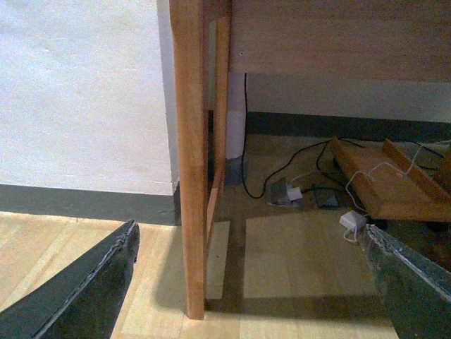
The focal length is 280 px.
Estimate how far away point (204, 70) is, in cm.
31.9
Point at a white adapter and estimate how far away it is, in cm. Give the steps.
Location: (351, 220)
Opposite edges: (344, 214), (360, 226)
Apparent size = √((360 − 344)² + (226 − 214)²) = 20 px
Actual size ≈ 5.6 cm
Distance = focal length × actual size ÷ apparent size = 280 × 5.6 ÷ 20 = 78.4 cm
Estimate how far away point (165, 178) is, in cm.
75.3
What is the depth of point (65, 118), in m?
0.669
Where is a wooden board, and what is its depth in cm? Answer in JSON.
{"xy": [411, 190], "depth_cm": 84.8}
